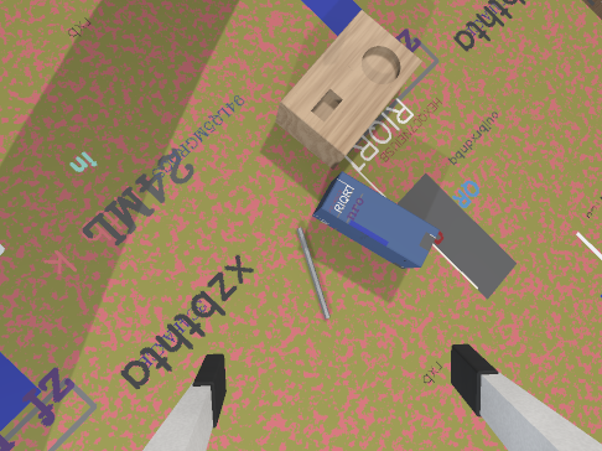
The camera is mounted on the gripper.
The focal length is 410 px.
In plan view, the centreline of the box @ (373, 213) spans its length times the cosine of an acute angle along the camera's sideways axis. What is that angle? 29 deg
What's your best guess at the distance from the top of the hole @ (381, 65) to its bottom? 6 mm
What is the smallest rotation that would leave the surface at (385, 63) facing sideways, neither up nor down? 89 deg
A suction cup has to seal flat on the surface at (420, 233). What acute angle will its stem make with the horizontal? 90 deg
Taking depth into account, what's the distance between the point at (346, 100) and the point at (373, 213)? 78 mm
